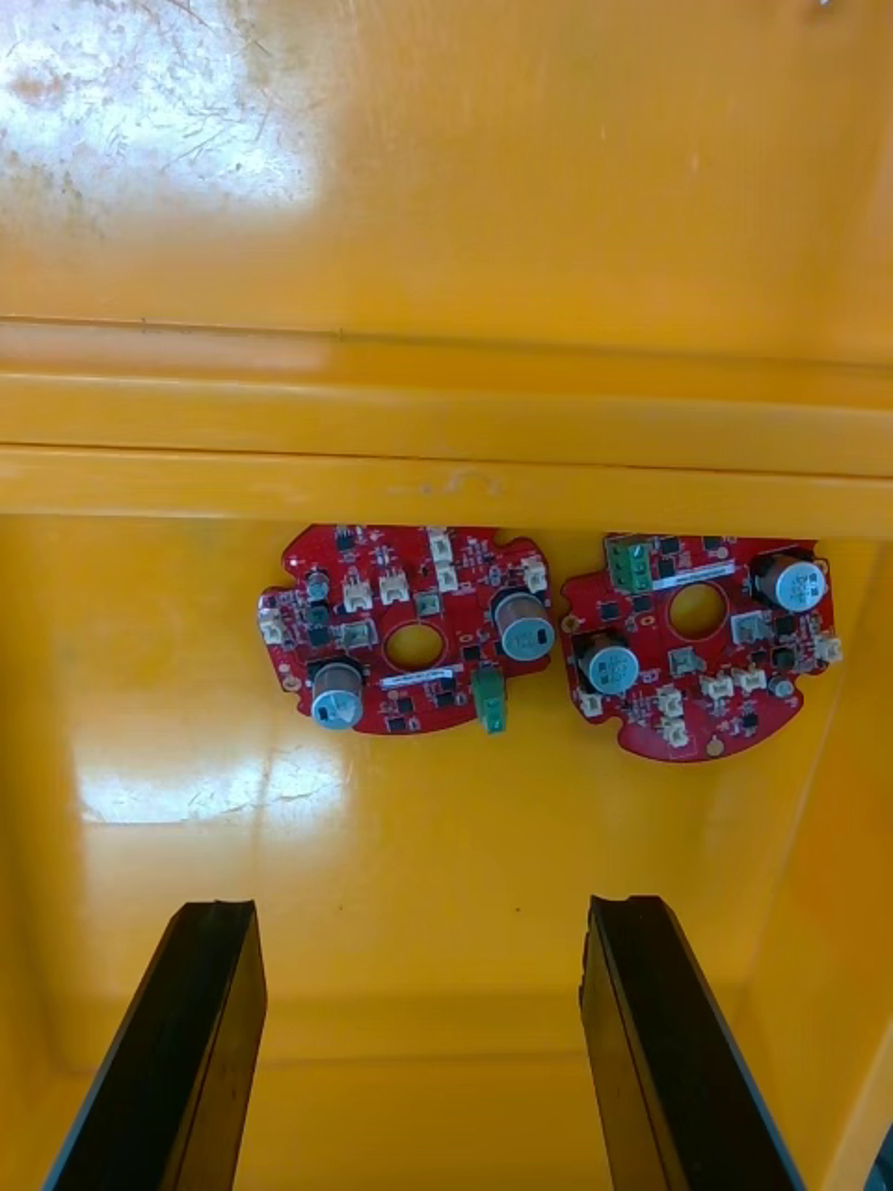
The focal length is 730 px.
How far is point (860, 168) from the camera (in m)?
0.20
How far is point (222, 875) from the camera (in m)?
0.28
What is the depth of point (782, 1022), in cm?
29.8
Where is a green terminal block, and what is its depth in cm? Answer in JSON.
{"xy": [488, 689], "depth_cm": 23.8}
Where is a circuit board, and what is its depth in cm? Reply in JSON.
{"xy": [618, 639], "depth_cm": 23.3}
